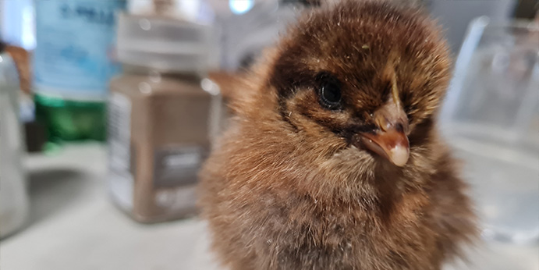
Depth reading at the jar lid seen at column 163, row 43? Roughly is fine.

~0.22 meters

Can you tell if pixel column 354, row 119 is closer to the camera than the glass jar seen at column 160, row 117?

yes

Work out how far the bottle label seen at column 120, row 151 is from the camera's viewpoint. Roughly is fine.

~0.23 meters

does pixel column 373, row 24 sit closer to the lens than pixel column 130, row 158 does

yes

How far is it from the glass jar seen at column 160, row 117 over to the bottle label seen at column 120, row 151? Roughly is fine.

~0.03 meters

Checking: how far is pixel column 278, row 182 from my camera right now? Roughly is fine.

~0.15 meters

